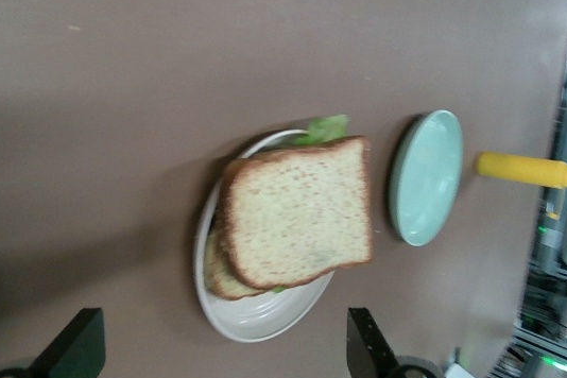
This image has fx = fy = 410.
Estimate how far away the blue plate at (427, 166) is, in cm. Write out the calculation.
Actual span: about 19.7 cm
Opposite edges: (407, 241), (444, 110)
Span in pixels = sqrt((444 - 407)^2 + (241 - 110)^2) = 136 px
Distance from the camera = focal length * actual span / span in pixels = 410 * 19.7 / 136 = 59.4 cm
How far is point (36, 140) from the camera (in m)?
0.242
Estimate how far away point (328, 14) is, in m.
0.408
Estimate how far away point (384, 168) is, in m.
0.545
